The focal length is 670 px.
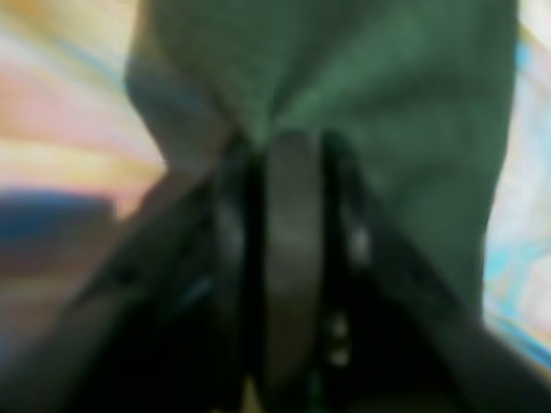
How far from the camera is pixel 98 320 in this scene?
0.08 metres

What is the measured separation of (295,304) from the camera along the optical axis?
9.6 centimetres

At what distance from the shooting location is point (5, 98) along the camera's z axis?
0.461 feet

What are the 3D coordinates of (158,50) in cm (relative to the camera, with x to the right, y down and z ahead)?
(-2.6, -3.4, 14.6)

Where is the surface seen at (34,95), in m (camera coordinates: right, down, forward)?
(-0.051, -0.024, 0.143)

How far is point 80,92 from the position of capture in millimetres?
147

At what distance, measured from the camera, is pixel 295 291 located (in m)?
0.10

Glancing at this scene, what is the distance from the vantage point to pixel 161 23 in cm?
14.6

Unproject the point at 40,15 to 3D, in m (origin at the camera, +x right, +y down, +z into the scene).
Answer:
(-0.050, -0.041, 0.144)

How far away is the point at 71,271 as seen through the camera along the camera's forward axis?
144 mm

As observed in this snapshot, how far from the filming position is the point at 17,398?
6.7 centimetres

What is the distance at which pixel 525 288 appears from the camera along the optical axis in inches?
7.83
